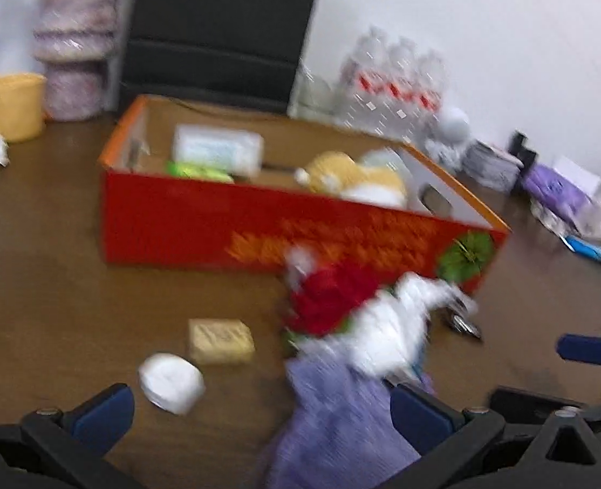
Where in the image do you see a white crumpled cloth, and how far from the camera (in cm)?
[395, 326], 20.1 cm

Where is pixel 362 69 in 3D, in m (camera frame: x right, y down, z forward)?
(0.112, -0.303, 0.648)

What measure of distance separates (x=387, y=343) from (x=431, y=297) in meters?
0.039

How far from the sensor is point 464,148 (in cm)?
85.2

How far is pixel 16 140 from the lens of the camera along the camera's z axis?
415 millimetres

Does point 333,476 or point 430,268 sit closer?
point 333,476

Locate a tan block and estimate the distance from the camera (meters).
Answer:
(222, 340), 0.212 meters

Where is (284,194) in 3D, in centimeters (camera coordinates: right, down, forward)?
(-1.0, -3.2, 25.7)

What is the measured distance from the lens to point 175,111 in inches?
16.66

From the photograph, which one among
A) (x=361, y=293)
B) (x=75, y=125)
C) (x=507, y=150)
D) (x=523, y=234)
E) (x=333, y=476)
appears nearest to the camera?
(x=333, y=476)

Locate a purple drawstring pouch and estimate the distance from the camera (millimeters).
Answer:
(335,434), 168 millimeters

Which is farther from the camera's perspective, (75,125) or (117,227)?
(75,125)

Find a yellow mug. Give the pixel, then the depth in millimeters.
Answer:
(6, 107), 383 millimeters

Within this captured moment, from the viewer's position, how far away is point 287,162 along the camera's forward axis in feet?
1.607

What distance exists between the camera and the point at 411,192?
48.3 cm

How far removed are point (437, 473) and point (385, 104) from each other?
71.1cm

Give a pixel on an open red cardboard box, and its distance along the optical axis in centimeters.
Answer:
[298,234], 27.8 centimeters

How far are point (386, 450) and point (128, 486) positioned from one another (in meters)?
0.140

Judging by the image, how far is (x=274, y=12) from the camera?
51.2cm

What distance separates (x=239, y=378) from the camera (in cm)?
20.7

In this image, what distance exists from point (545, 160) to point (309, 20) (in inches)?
29.20

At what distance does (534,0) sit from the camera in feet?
2.200
